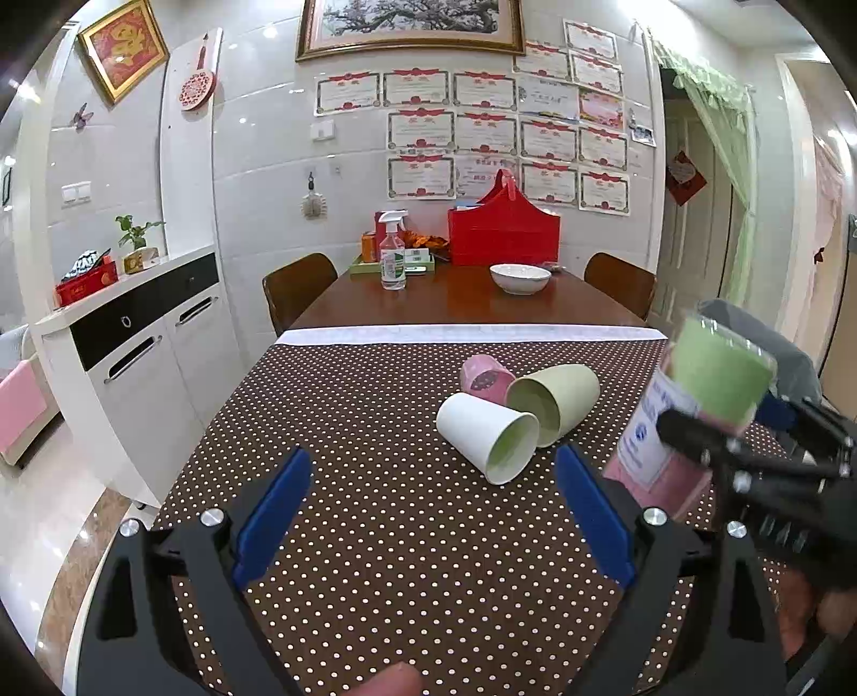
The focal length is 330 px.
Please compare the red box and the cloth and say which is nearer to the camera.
cloth
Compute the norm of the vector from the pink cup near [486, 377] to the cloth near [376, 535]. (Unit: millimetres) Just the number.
206
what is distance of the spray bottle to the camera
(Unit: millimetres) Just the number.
851
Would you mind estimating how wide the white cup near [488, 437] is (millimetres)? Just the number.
63
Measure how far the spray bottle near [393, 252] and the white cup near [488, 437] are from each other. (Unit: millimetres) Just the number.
690
